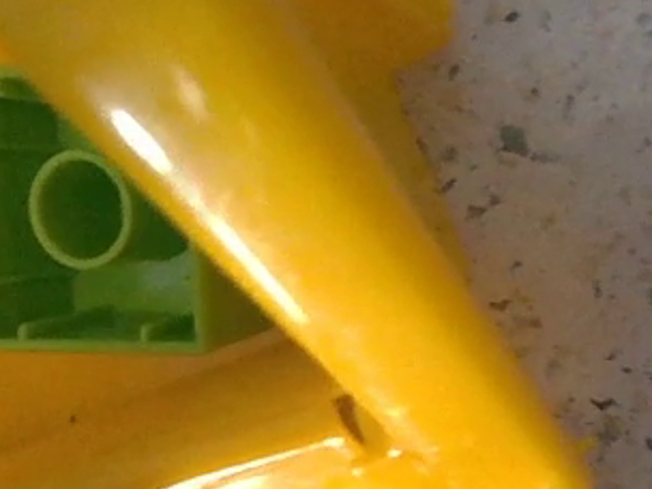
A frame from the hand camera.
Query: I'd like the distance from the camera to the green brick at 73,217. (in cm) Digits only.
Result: 10.0
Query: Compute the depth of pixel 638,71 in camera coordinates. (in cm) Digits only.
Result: 9.9
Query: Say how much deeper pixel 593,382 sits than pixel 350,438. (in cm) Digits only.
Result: 3.6
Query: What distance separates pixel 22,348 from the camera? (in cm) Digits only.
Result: 9.8
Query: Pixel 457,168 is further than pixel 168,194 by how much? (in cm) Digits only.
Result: 6.4
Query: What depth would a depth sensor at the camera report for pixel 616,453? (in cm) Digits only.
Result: 10.1
